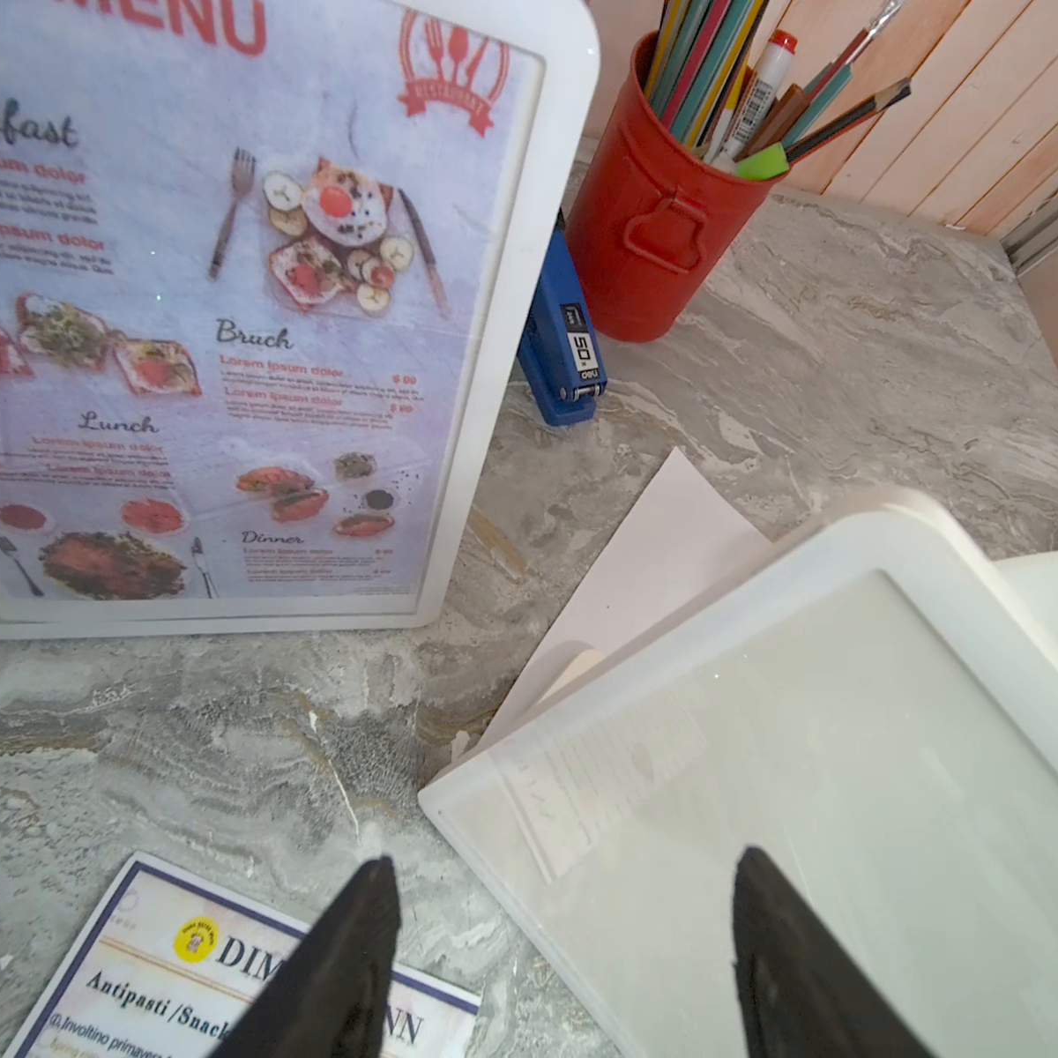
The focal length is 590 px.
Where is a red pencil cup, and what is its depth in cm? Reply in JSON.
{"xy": [659, 214], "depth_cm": 29.0}
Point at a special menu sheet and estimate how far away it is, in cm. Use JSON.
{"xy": [130, 233], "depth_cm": 12.1}
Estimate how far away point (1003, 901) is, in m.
0.101
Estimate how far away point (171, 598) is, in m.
0.215
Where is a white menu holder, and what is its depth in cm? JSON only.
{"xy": [911, 714], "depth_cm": 9.7}
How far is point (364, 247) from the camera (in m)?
0.133
